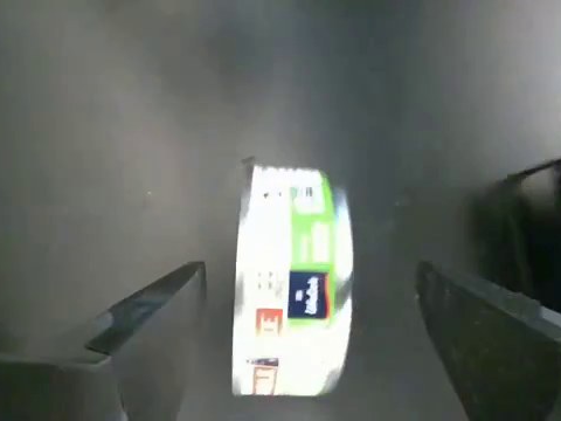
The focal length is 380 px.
The photo places the spot at pixel <470, 112> at a depth of 203mm.
The spot at pixel <274, 19> lies at roughly 206mm from the camera.
Between the spot at pixel <228, 49> and the spot at pixel <311, 332>, the one more in the foreground is the spot at pixel <311, 332>.
The spot at pixel <364, 130> sits 200mm from the camera.
The straight-line distance between the spot at pixel <228, 49> and the spot at pixel <538, 28> is 173mm.
